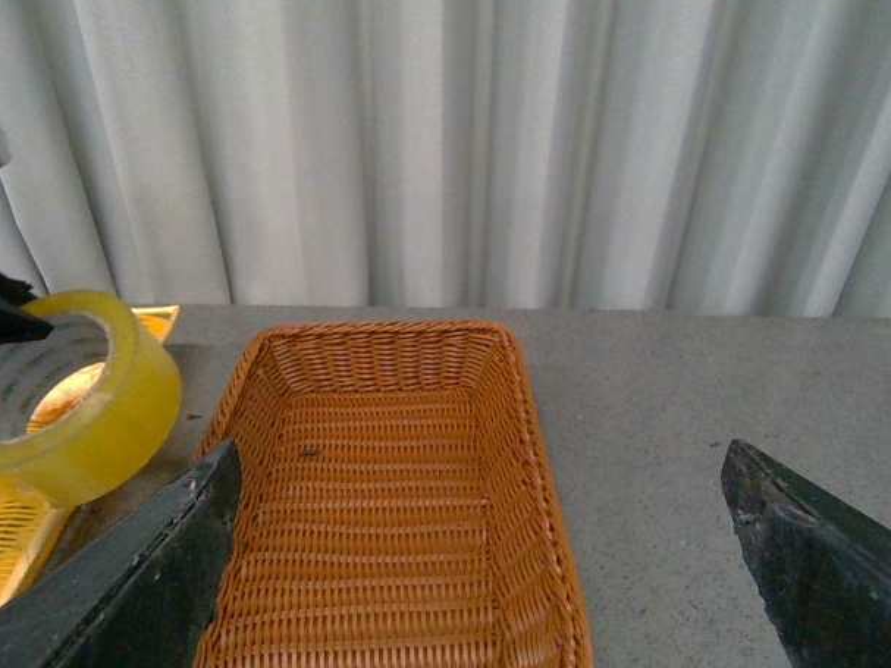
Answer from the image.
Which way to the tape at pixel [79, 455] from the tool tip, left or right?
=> Left
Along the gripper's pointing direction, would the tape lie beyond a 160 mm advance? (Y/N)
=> N
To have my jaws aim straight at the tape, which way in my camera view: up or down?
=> Down
